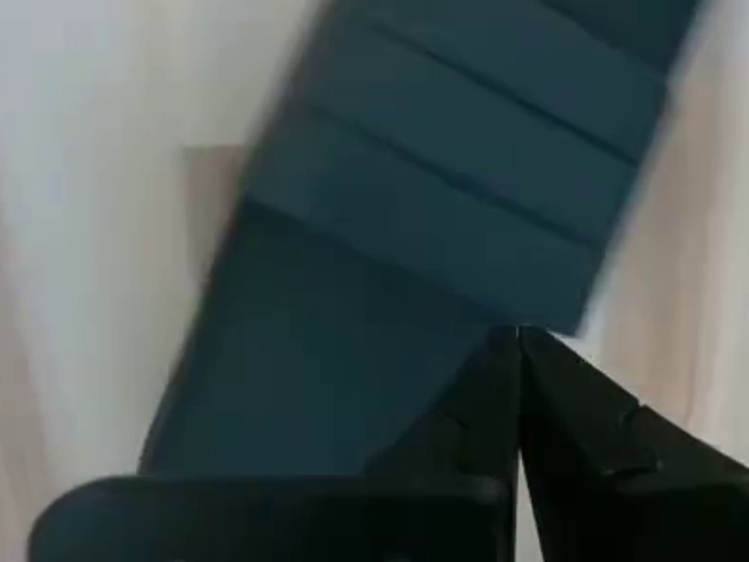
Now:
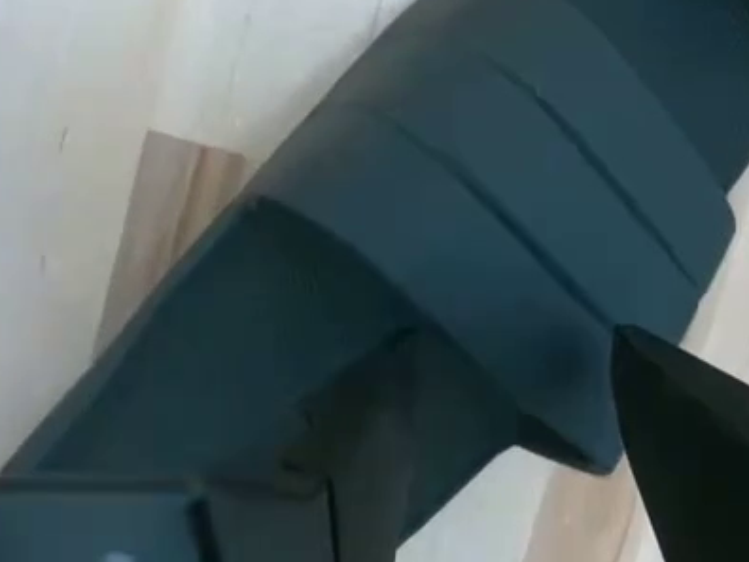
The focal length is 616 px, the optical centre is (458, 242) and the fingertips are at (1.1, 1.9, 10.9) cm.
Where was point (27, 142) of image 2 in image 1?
[108, 182]
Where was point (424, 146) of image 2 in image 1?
[340, 114]
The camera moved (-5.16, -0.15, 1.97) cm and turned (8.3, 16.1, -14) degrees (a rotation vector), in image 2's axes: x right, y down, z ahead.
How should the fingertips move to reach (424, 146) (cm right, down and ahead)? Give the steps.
In image 1: (340, 114)
Lens distortion: small
Without the rotation = (340, 114) rotated by (-8.3, -16.1, 14) degrees = (179, 149)
Parallax in x = 179 - 424 = -245 px
Pixels from centre = 179 - 458 = -279 px
Depth = (focal length · move right - pixels from centre · move ahead) / parallax = (616 · (-5.16) - (-279) · 1.97) / (-245) = (-3178.56 - (-549.63)) / (-245) = -2628.93 / (-245) = 10.7 cm
Right of the camera = (x - centre x) · depth / focal length = (424 - 458) · 10.7 / 616 = -0.6 cm
Down from the camera = (y - centre y) · depth / focal length = (146 - 242) · 10.7 / 616 = -1.7 cm
From the fingertips = (right, down, depth) - fingertips = (-0.6, -1.7, 10.7) - (1.1, 1.9, 10.9) = (-1.7, -3.6, -0.2) cm
Between the fingers? no
